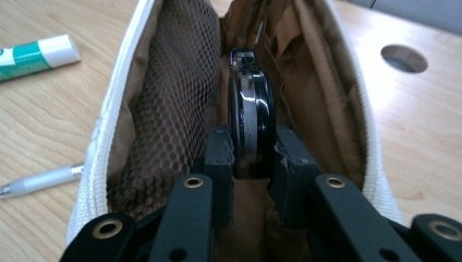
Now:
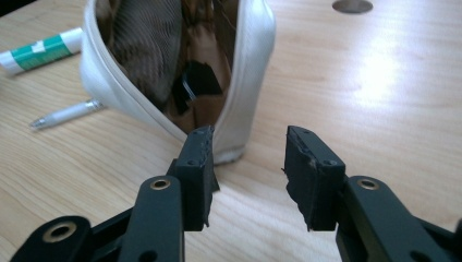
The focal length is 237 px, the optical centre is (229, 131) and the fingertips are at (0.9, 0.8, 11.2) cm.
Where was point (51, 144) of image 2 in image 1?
[16, 230]
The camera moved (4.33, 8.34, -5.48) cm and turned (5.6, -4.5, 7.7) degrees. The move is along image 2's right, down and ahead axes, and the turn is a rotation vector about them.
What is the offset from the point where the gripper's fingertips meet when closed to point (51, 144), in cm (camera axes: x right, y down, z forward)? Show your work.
Same point in image 1: (16, 230)
Lens distortion: small
Without the rotation = (16, 230) rotated by (-5.6, 4.5, -7.7) degrees = (54, 278)
Shift in y = 278 - 144 = 134 px
Pixels from centre = 278 - 131 = 147 px
Depth = (focal length · move down - pixels from centre · move ahead) / shift = (237 · 8.34 - 147 · (-5.48)) / 134 = (1976.58 - (-805.56)) / 134 = 2782.14 / 134 = 20.8 cm
Right of the camera ≈ -15.8 cm
Down from the camera ≈ 1.2 cm
Offset = (right, down, depth) - fingertips = (-15.8, 1.2, 20.8) - (0.9, 0.8, 11.2) = (-16.7, 0.4, 9.6) cm
Between the fingers? no
